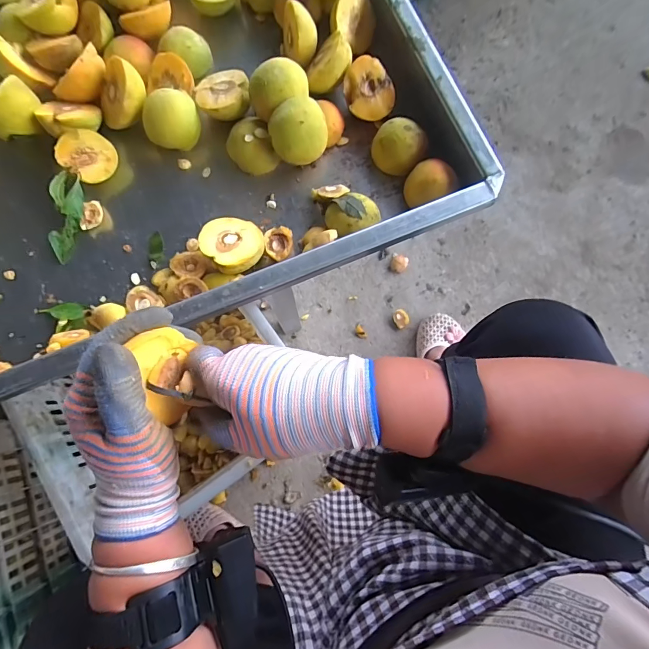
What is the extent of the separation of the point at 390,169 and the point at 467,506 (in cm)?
36.3

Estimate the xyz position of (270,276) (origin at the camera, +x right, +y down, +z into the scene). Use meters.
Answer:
(-0.051, -0.046, 0.364)

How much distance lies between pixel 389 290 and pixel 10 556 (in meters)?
0.785

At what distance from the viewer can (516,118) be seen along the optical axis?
3.045ft

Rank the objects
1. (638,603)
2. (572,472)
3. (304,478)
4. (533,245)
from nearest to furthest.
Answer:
1. (638,603)
2. (572,472)
3. (304,478)
4. (533,245)

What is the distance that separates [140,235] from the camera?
0.427 meters

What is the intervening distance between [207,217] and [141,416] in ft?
0.856

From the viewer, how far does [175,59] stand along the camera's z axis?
422mm

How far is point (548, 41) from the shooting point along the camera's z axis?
978 millimetres

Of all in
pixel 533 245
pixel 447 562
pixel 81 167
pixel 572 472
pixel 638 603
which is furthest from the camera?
pixel 533 245

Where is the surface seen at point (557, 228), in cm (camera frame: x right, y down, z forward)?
(55.3, -22.8, 91.0)

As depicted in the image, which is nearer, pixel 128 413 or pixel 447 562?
pixel 128 413

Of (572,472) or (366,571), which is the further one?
(366,571)

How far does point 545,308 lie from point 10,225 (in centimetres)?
56.8

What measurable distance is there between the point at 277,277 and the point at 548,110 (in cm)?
95.9

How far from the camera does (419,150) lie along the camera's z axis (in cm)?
42.3

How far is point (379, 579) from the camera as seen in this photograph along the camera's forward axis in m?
0.359

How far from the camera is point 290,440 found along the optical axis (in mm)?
234

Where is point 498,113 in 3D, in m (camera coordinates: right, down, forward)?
(0.420, -0.510, 0.926)

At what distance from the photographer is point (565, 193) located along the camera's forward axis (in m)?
0.917

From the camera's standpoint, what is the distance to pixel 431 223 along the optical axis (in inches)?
14.97

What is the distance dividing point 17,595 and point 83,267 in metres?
0.477

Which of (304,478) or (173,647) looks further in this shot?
(304,478)
